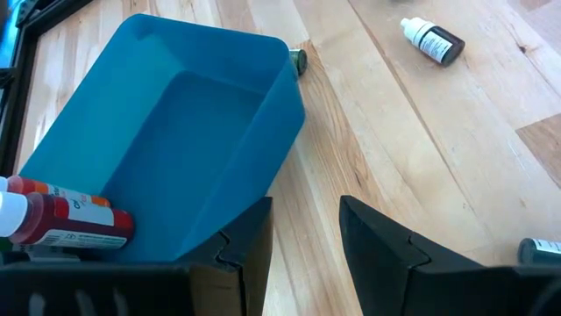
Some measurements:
In this image, is the bottle @ x=431, y=39 less than 10 centimetres from the tips of the fingers? True or false?
false
